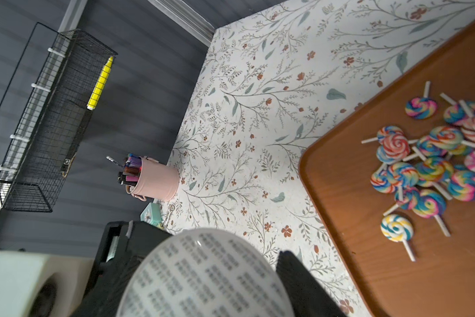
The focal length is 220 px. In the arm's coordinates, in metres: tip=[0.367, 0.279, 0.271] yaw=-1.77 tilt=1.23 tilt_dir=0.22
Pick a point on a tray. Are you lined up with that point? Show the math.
Tray: at (419, 287)
Going straight down, the gripper lands at: (211, 265)
Error right in the image ~ 0.022 m
Error up in the image ~ -0.003 m
Image right, in the arm's axes = (cos(yaw), sin(yaw)) = (cos(-1.77), sin(-1.77)) = (-0.198, -0.980)
Image up, in the arm's axes = (-sin(yaw), cos(yaw)) = (0.980, -0.198)
Move = error right * image right + error up * image up = 0.022 * (-0.198, -0.980) + (-0.003) * (0.980, -0.198) = (-0.007, -0.021) m
Goal = tip + move = (0.367, 0.279) + (-0.007, -0.021) = (0.360, 0.258) m
Distance to move = sqrt((-0.007)**2 + (-0.021)**2) = 0.022 m
Lined up (within 0.02 m)? 0.022 >= 0.02, so no
